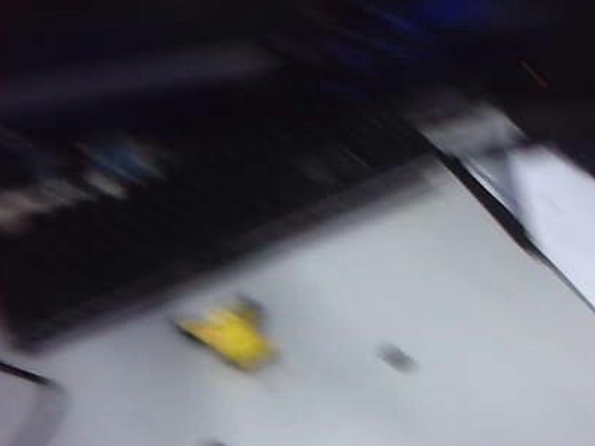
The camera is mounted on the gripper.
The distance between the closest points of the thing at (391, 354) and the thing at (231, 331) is 8.1 cm.
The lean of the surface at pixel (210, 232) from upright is 84°.
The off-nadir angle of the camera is 55°.
